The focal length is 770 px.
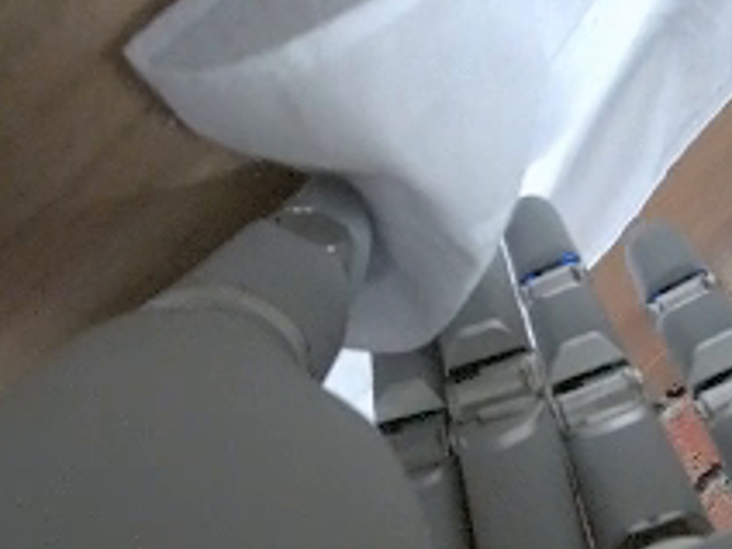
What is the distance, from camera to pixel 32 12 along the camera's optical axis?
0.077 meters

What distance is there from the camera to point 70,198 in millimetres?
90

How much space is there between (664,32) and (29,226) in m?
0.118

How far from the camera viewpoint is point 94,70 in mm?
84

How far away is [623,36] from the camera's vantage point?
0.145 metres

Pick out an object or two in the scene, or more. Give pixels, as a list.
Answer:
- handkerchief [536,8]

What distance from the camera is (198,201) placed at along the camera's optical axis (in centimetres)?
10.2

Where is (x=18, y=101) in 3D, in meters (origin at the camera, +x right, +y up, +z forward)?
(-0.033, 0.015, 0.080)

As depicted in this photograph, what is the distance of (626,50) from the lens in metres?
0.148

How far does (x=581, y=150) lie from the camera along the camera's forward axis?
6.24 inches

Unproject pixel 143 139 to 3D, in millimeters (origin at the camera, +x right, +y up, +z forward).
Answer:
(-25, 13, 92)

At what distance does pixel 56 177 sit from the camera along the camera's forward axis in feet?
0.287
